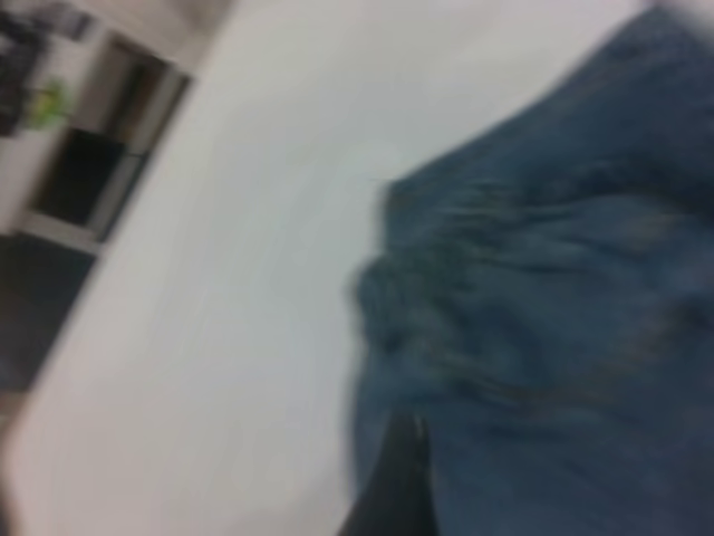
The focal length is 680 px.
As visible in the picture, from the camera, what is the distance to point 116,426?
1.988 feet

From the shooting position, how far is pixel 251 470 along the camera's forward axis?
45.8cm

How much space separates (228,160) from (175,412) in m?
0.230

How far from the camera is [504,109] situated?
0.407m

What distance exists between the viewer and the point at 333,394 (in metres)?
0.427

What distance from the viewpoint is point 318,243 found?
0.487m

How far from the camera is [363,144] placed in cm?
48.8

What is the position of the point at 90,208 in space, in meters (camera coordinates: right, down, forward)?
(-0.635, -0.164, 1.675)

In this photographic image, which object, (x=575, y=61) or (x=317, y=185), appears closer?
(x=575, y=61)

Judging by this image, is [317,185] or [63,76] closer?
[317,185]

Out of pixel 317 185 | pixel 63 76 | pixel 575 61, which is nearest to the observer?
pixel 575 61

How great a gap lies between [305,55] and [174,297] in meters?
0.241

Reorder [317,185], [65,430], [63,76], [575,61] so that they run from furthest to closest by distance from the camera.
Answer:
[63,76] > [65,430] > [317,185] > [575,61]

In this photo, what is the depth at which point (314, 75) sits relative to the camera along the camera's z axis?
562 mm

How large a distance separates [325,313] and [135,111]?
1.540 metres

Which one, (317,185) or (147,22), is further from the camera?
(147,22)

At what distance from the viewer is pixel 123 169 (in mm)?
1707

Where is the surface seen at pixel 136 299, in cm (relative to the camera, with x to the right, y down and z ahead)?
(-20.6, 2.4, 65.8)

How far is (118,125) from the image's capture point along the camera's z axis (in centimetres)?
181.0

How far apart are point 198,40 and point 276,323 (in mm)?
439

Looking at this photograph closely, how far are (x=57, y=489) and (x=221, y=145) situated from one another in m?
0.359

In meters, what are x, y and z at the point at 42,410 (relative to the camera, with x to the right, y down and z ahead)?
(-0.327, 0.144, 0.729)

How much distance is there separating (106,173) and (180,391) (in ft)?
4.188
